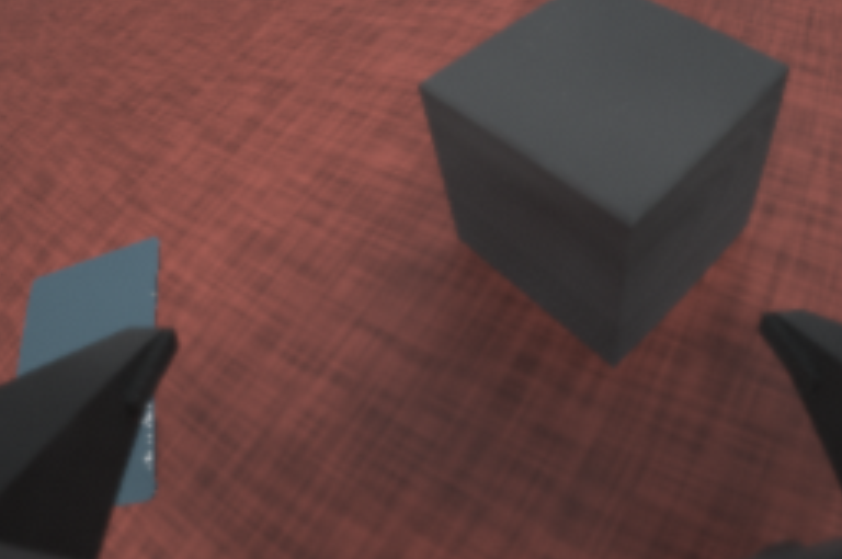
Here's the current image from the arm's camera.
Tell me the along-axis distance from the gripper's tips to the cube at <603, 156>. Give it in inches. about 0.6in
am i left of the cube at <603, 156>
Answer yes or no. yes
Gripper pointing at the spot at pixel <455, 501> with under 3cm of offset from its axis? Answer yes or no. no
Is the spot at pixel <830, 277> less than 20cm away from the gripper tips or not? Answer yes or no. yes
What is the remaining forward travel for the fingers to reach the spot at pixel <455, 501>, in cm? about 0.5cm
